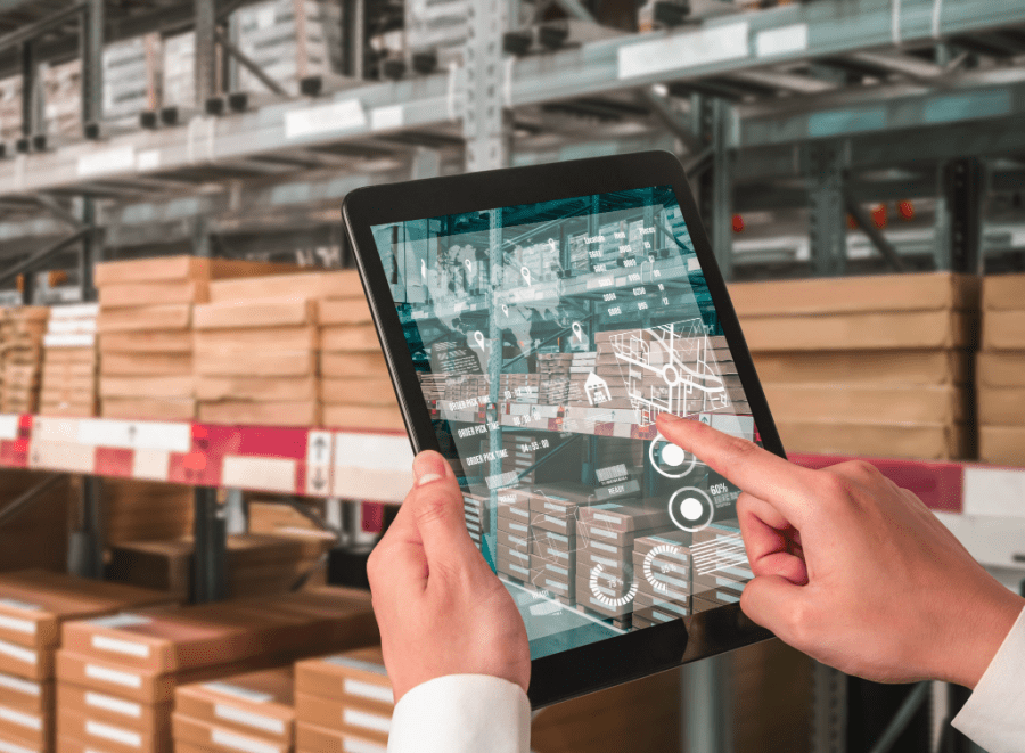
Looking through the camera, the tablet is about 67.4 centimeters away.
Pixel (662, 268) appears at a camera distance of 70.8 centimeters.
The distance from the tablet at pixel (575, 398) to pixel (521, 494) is 5.2 centimeters.
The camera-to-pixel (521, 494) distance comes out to 65.6 centimeters.
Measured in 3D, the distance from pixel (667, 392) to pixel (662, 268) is 6.1 centimeters.
